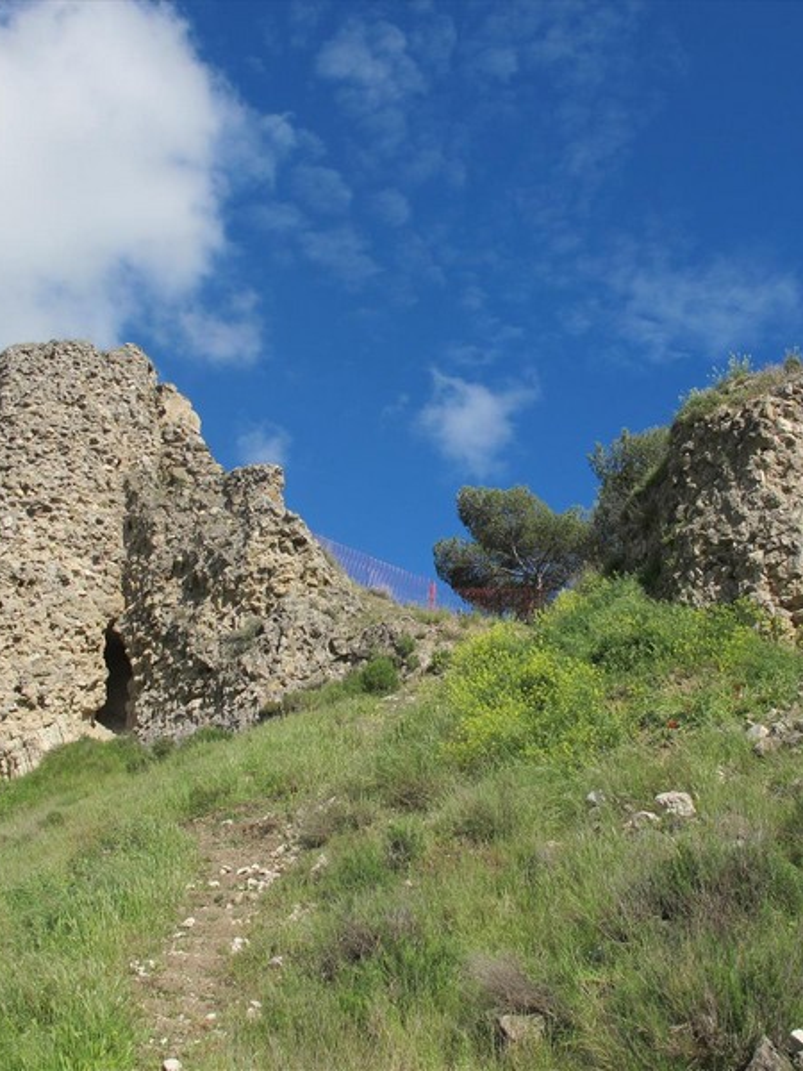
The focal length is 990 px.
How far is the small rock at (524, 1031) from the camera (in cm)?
464.5
